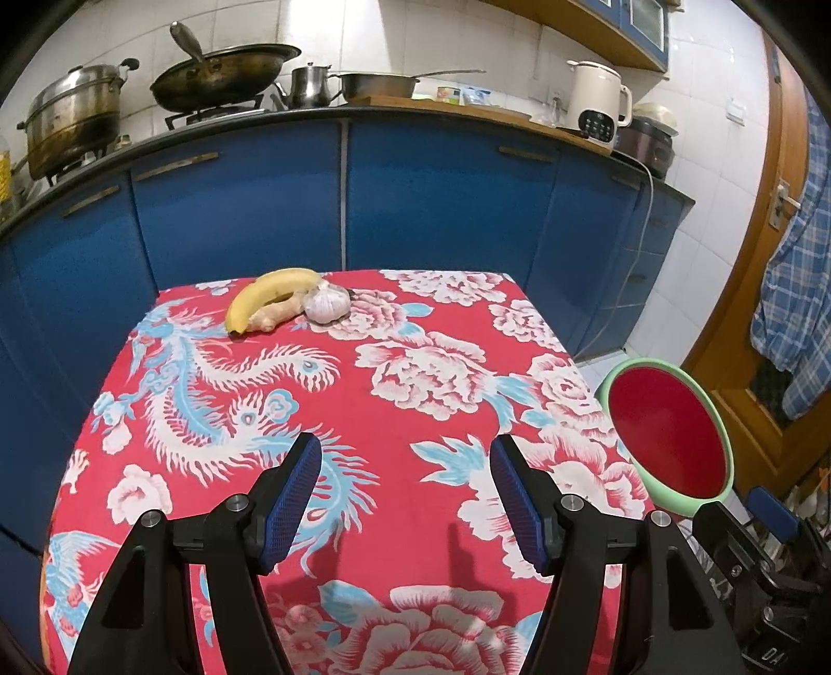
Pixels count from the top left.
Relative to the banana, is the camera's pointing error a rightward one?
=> Yes
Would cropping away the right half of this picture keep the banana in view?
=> Yes
